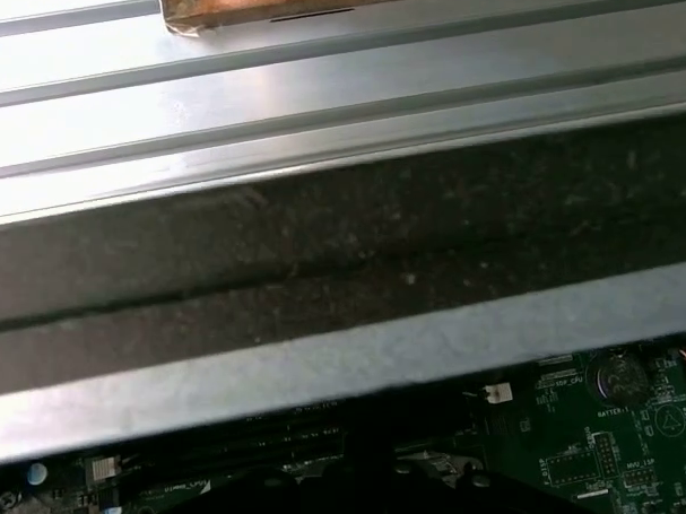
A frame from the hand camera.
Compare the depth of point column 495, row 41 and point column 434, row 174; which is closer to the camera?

Point column 434, row 174 is closer.

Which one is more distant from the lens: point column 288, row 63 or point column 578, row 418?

That would be point column 288, row 63.

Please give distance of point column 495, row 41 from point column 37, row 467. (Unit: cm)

Just about 28.3 cm.

